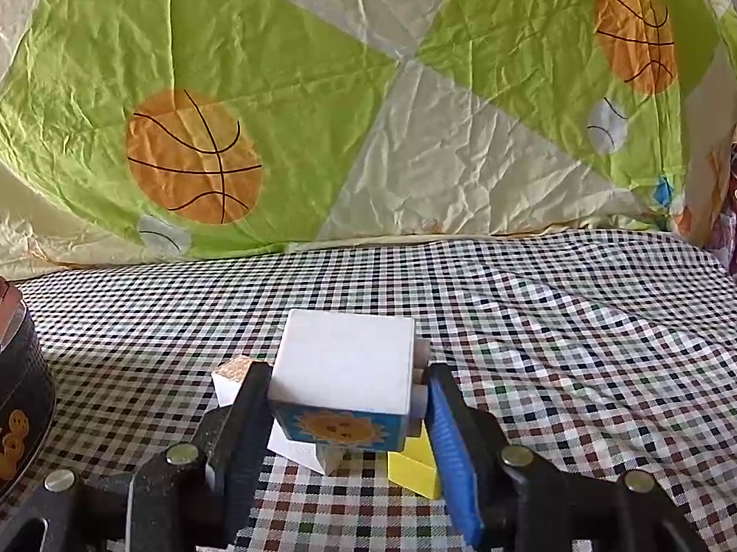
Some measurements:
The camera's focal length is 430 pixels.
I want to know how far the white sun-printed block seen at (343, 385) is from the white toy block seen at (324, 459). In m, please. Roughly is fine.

0.11 m

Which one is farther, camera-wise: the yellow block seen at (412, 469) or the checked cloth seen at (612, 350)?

the checked cloth

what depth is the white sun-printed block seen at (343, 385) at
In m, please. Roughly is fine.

0.11 m

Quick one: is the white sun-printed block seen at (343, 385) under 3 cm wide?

no

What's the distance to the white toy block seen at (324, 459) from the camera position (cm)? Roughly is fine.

20 cm

